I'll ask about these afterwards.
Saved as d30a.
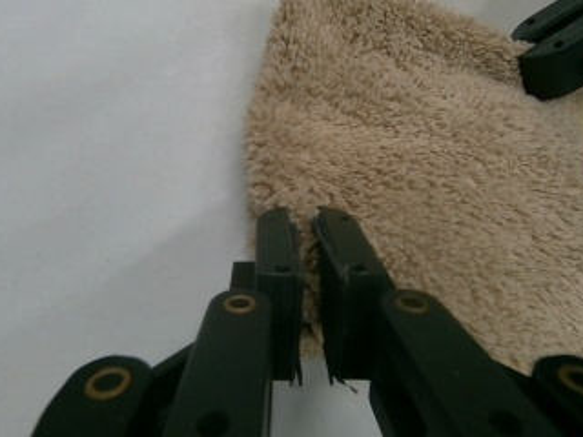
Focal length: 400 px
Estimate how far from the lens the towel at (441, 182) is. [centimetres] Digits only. 11.0
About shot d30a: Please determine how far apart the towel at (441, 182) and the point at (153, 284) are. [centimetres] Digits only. 8.4
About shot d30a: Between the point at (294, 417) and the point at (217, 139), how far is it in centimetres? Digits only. 8.7
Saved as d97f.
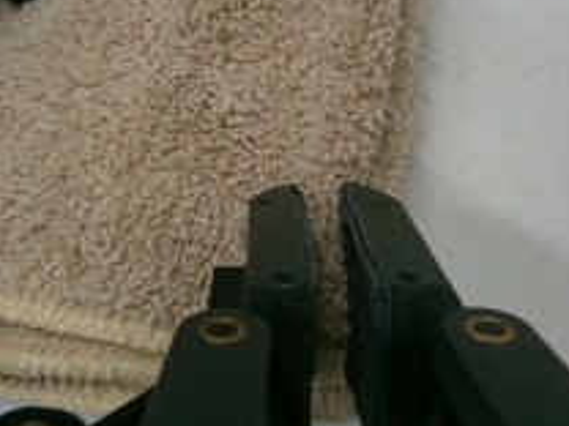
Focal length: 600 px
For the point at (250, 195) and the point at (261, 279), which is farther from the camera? point at (250, 195)
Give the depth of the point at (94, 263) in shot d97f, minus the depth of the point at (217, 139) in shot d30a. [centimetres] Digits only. -3.1
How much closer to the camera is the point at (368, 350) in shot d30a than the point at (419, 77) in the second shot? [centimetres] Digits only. 5.8
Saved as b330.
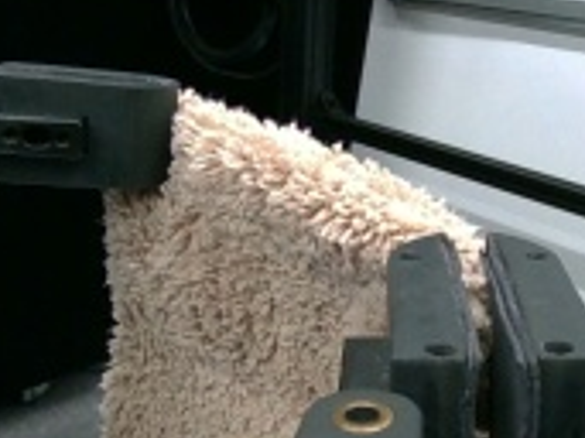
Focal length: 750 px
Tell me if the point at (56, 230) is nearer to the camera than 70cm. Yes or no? No.
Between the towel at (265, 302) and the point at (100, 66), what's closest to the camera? towel at (265, 302)
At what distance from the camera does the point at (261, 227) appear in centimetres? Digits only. 16.5
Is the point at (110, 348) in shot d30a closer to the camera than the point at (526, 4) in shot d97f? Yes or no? Yes.
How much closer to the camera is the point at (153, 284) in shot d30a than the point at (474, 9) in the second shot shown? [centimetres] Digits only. 2.7
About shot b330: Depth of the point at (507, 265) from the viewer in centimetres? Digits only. 10.2
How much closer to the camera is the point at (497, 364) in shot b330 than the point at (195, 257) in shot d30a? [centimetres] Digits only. 2.6
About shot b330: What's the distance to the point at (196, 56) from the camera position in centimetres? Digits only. 148.8
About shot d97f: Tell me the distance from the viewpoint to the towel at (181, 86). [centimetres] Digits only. 11.8
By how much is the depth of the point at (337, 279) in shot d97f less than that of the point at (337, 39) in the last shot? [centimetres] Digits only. 141.4
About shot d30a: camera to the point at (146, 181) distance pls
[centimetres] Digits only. 11.9
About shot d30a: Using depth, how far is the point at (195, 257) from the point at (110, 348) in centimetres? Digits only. 3.3
